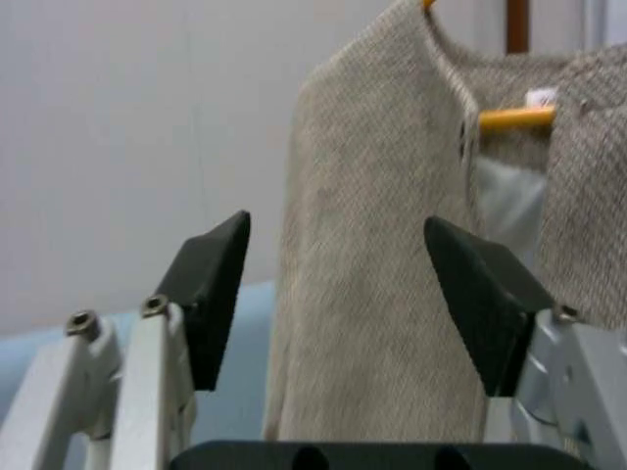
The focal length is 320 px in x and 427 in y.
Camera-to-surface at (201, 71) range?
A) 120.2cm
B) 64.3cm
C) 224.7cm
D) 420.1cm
B
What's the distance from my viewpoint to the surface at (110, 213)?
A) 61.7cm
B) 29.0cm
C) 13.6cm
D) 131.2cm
A
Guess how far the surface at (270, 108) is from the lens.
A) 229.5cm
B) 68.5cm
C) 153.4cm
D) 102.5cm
B
